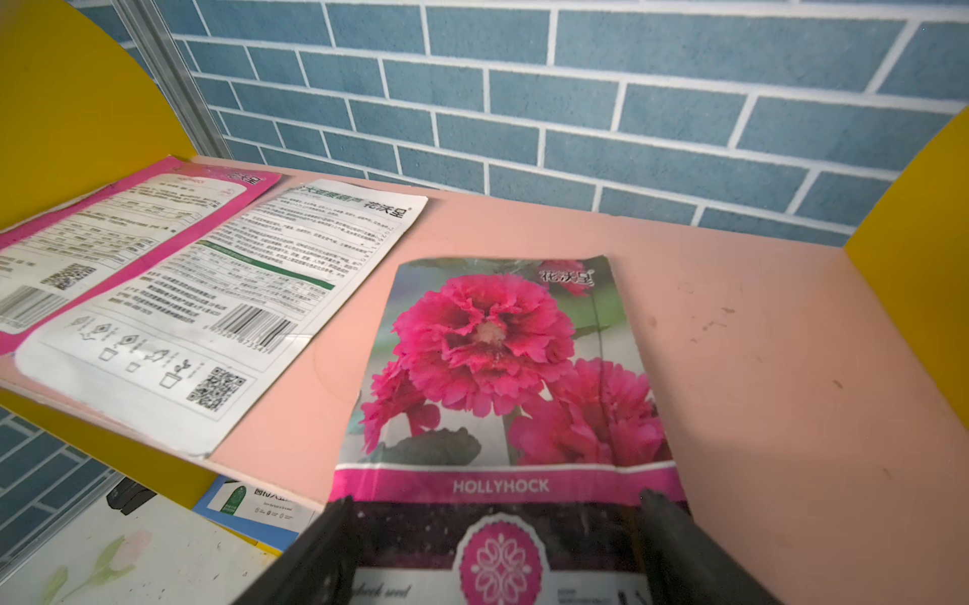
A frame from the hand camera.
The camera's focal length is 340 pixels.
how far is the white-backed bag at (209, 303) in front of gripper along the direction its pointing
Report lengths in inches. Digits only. 3.5
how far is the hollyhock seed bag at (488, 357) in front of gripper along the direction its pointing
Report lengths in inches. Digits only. 1.8
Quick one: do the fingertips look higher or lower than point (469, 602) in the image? higher
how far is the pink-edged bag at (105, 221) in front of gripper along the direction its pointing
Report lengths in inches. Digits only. 6.2
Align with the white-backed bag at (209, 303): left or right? left
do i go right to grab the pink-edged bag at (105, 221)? nope
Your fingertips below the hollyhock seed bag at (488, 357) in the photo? yep
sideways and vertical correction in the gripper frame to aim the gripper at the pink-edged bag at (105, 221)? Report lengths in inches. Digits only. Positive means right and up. (-9.8, 1.6)
